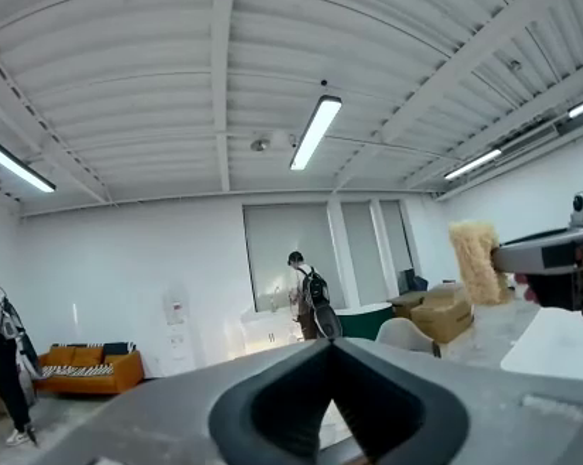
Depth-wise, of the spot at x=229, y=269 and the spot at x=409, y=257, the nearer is the spot at x=229, y=269.
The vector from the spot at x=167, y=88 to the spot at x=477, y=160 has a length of 3.77 meters.
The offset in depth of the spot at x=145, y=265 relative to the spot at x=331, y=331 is 0.41 meters.
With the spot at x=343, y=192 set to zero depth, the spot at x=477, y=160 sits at -1.41 meters.
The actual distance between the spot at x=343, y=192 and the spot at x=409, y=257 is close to 1.89 meters.
